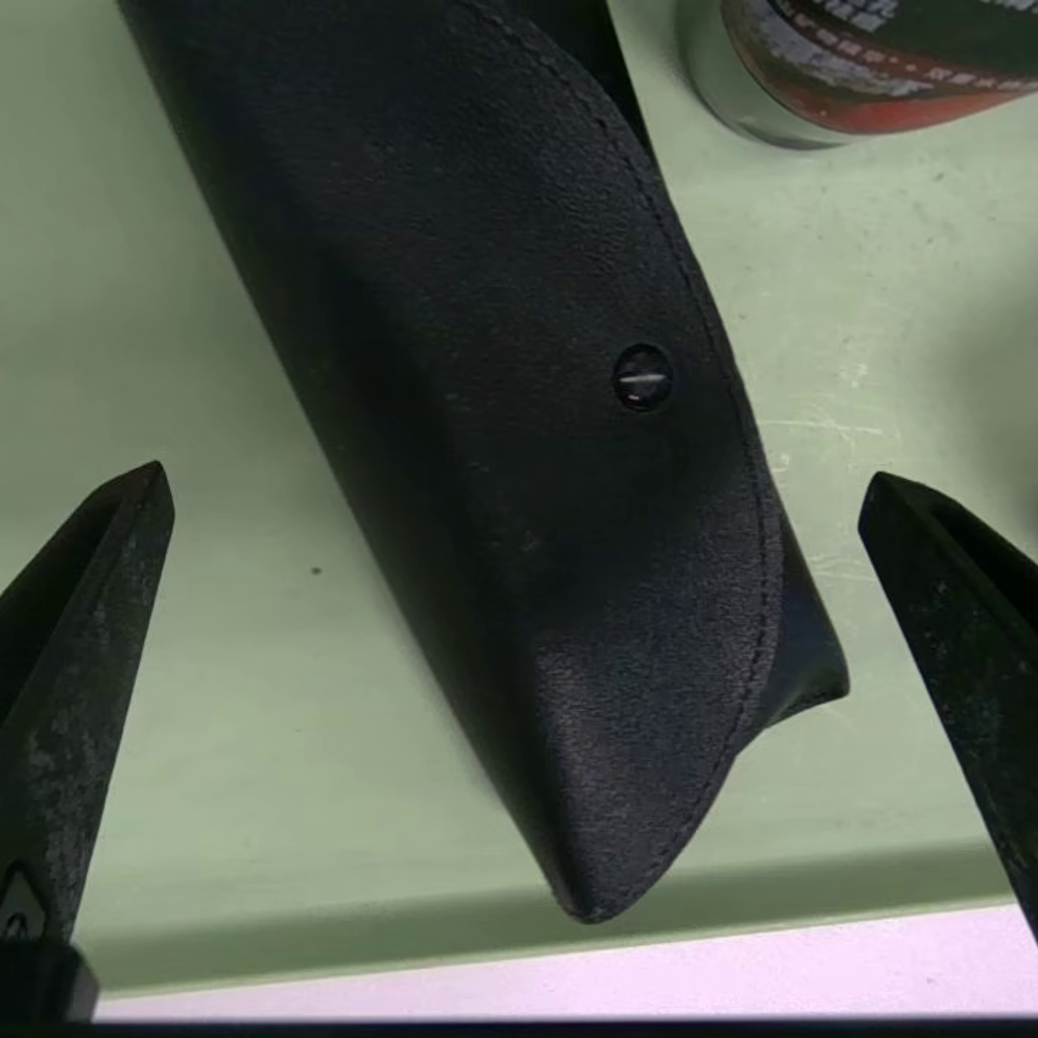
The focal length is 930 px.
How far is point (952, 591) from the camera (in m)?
0.099
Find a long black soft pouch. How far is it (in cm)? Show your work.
Position in the image: (515, 434)
Endpoints: (333, 473), (712, 302)
Size in pixels = √((712 - 333)² + (473 - 302)²) = 416 px
Real size ≈ 6.6 cm
Distance = focal length × real size / size in pixels = 930 × 6.6 / 416 = 14.8 cm
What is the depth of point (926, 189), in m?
0.170
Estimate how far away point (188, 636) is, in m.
0.187
